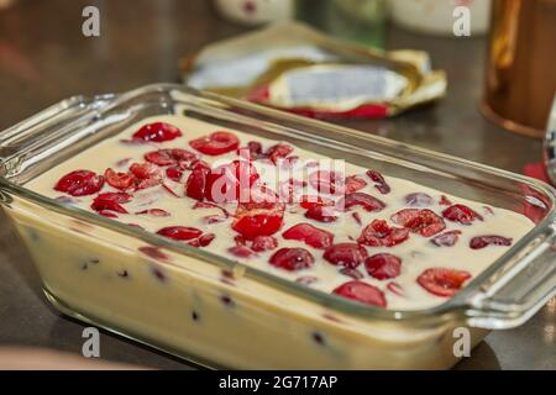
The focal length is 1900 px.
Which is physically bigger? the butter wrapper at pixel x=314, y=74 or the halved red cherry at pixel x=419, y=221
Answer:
butter wrapper
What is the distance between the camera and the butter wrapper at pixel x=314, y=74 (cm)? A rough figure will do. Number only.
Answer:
116
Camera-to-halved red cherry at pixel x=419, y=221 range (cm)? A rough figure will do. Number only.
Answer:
88
